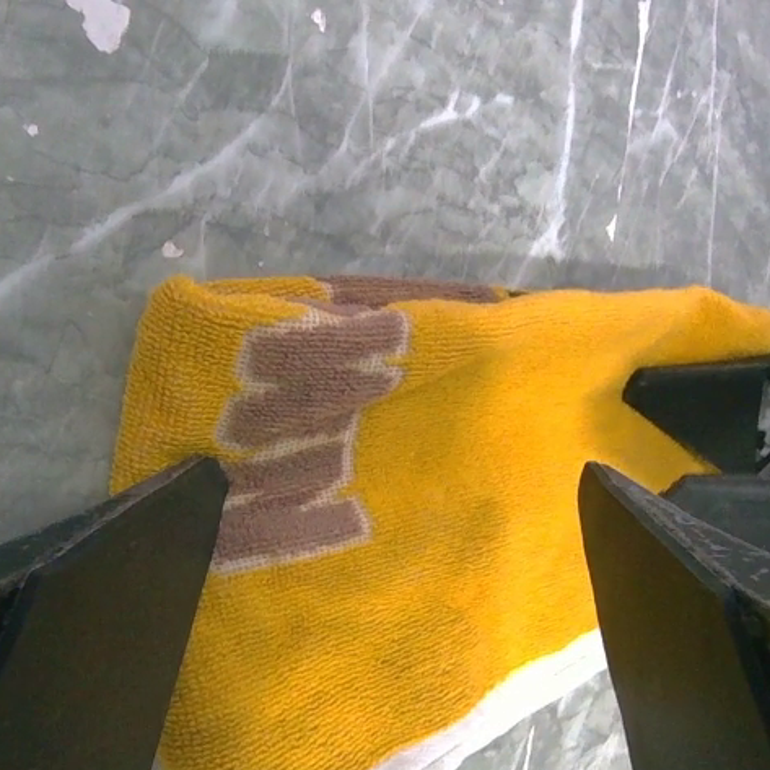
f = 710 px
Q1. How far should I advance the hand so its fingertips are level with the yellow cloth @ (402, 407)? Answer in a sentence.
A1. Counting only the direction the gripper points, the yellow cloth @ (402, 407) is ahead of the jaw tips by 2.8 cm.

